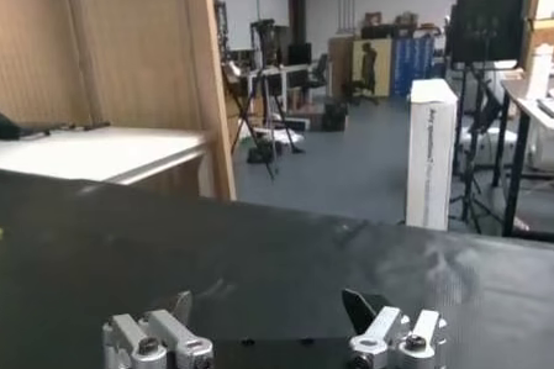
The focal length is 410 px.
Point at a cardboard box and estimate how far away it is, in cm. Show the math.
Position in the image: (434, 100)
Edge pixels: (408, 153), (451, 155)
Apparent size = sqrt((451 - 408)^2 + (155 - 153)^2) = 43 px
True size: about 11.2 cm
Distance = focal length * true size / apparent size = 410 * 11.2 / 43 = 106.8 cm
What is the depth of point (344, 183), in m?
3.27
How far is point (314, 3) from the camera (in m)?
6.12
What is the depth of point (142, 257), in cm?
55.6
